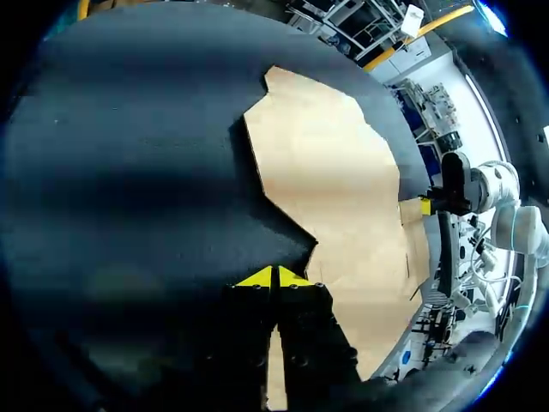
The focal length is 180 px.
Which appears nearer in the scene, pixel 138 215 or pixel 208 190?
pixel 138 215

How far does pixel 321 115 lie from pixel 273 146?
0.087m

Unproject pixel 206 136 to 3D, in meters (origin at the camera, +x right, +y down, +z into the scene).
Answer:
(-0.046, -0.043, 0.109)

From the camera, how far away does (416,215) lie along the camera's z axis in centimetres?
21.9

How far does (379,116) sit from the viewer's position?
0.308 meters

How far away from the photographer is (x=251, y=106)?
0.441 ft

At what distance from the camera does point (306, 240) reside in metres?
0.129

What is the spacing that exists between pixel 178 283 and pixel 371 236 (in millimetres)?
181

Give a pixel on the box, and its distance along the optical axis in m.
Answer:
[334,189], 0.156 m

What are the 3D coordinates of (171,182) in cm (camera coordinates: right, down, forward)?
(-5.9, -1.1, 9.1)

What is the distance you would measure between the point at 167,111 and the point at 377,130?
0.316 m

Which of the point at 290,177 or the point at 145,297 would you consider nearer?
the point at 145,297

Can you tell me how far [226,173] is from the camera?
0.110m

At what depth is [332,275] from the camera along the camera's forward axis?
132mm

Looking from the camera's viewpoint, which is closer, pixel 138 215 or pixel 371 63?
pixel 138 215

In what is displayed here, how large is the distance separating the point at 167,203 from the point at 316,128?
0.145 meters

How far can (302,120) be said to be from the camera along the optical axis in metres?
0.157

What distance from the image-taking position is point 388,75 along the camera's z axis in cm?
270.4
